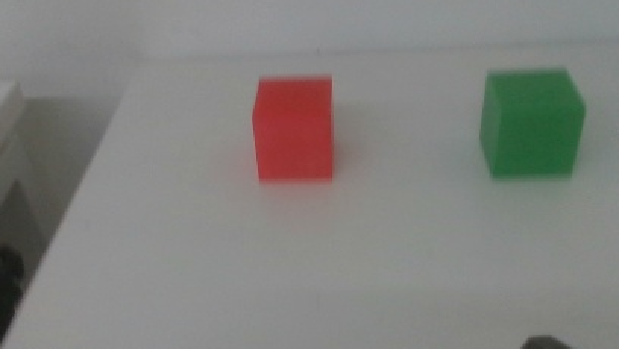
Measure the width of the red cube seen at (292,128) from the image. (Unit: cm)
Looks like 5.0 centimetres.
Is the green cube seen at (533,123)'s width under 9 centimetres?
Yes.
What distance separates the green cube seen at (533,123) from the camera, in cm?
It's 41.9 centimetres away.
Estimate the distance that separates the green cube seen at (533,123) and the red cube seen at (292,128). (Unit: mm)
Looks like 147 millimetres.
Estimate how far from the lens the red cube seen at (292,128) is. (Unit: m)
Roughly 0.428 metres.
